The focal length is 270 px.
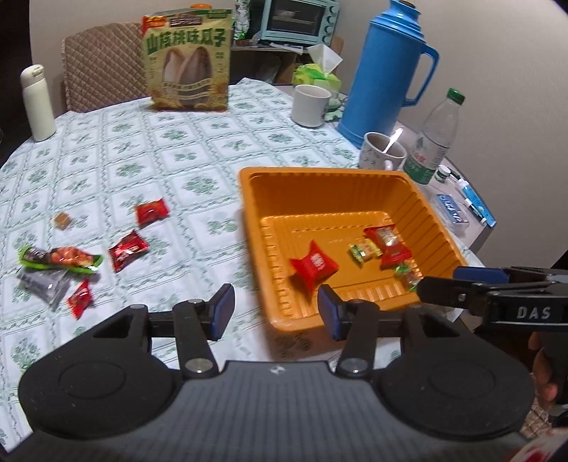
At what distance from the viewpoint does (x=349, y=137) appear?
1.839 ft

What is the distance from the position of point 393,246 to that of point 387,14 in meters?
0.458

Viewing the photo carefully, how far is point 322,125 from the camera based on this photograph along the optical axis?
602mm

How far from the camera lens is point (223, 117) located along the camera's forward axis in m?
0.556

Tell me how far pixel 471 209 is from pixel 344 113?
372 millimetres

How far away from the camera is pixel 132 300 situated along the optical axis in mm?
252

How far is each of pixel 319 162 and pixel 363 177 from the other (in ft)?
0.444

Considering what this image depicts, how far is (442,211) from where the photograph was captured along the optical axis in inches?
16.92

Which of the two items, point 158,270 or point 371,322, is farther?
point 158,270

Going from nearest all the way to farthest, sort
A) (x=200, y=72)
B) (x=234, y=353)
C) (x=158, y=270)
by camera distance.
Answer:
(x=234, y=353)
(x=158, y=270)
(x=200, y=72)

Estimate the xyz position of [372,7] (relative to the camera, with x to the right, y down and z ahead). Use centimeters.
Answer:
(48.1, -109.1, 92.8)

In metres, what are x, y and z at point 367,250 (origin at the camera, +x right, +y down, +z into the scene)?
(0.122, 0.034, 0.341)

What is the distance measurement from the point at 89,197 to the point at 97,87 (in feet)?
3.111

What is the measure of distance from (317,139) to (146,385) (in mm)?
556

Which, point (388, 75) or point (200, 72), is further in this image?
point (200, 72)

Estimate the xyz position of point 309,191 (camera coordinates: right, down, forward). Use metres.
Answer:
(0.045, -0.047, 0.363)

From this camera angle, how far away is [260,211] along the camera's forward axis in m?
0.359

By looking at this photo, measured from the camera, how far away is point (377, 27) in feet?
1.285

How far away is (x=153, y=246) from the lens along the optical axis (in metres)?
0.304

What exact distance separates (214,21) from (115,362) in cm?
57.4

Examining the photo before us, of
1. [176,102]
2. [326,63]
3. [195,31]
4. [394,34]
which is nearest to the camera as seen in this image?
[394,34]

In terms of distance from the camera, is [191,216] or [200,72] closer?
[191,216]

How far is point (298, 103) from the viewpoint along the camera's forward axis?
0.552 m
